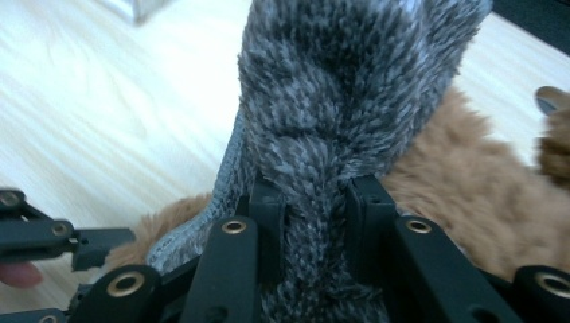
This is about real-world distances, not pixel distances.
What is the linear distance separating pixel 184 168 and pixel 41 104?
0.110m

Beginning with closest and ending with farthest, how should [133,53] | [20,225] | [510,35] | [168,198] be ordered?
[20,225], [168,198], [133,53], [510,35]

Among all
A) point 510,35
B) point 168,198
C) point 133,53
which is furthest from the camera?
point 510,35

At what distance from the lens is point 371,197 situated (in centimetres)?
7.7

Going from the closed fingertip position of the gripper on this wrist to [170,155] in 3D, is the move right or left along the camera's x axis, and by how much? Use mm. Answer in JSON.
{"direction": "left", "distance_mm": 86}

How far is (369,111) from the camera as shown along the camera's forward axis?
0.080m

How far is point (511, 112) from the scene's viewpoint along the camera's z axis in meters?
0.268

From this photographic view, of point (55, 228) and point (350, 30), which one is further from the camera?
point (55, 228)

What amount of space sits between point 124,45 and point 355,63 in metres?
0.223

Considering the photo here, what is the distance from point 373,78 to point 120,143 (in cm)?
18.0

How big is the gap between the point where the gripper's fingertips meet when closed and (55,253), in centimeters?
12.1

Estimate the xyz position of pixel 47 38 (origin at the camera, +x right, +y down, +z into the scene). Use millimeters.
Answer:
(-181, -94, 222)

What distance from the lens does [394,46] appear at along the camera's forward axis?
2.84 inches

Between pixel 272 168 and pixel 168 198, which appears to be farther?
pixel 168 198

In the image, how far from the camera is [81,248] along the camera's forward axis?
13.5 cm

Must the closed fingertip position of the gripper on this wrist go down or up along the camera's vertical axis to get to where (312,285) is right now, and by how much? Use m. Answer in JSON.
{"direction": "down", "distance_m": 0.030}

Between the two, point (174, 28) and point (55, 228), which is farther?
point (174, 28)

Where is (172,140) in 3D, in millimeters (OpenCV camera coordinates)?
(-78, -14, 203)

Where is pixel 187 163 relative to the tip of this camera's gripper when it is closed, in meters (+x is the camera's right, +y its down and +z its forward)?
(-0.074, -0.005, 0.085)

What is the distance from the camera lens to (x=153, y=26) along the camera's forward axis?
9.59 inches

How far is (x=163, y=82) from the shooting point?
22.1 centimetres

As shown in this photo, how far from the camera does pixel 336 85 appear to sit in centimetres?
7.9

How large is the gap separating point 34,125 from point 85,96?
0.119ft

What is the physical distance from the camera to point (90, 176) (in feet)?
0.603

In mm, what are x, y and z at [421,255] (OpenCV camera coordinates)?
(28, 19, 60)

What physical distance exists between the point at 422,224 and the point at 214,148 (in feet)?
0.522

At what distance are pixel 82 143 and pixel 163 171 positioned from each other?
0.057 metres
